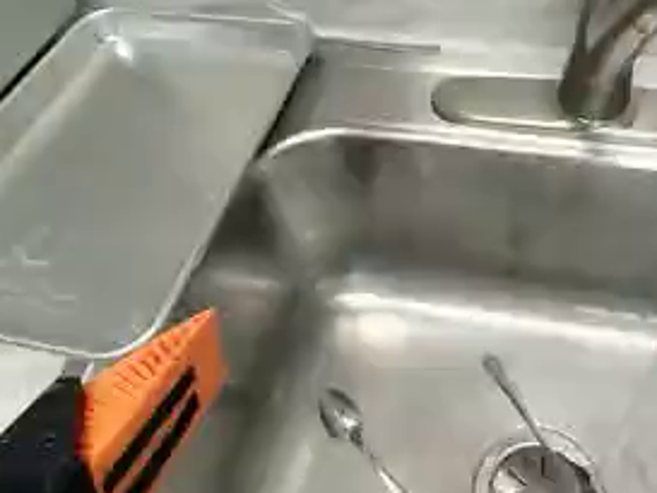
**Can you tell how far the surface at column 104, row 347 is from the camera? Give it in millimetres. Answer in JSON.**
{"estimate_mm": 393}

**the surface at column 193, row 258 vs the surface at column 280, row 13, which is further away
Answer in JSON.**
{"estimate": "surface at column 280, row 13"}

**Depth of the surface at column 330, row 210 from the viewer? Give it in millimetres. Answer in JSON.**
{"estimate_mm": 533}

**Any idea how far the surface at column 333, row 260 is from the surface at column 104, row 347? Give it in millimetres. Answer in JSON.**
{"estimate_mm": 235}

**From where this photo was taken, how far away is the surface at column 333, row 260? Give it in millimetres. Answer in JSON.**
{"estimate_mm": 576}

